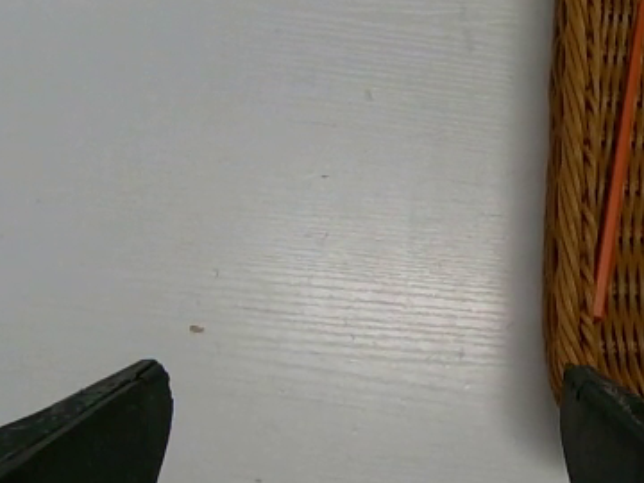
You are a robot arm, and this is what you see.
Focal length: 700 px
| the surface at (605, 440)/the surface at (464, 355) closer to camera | the surface at (605, 440) |
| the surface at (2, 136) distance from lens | 385 millimetres |
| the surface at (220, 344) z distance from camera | 349 millimetres |
